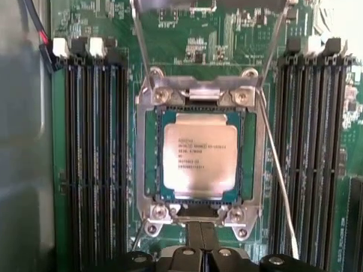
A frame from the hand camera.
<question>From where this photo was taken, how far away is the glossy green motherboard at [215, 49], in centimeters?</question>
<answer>Approximately 17.6 centimeters.</answer>
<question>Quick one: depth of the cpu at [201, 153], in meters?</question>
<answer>It's roughly 0.172 meters from the lens.</answer>
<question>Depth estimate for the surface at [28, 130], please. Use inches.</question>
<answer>About 6.3 inches.</answer>
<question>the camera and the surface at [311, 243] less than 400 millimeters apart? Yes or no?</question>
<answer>yes</answer>
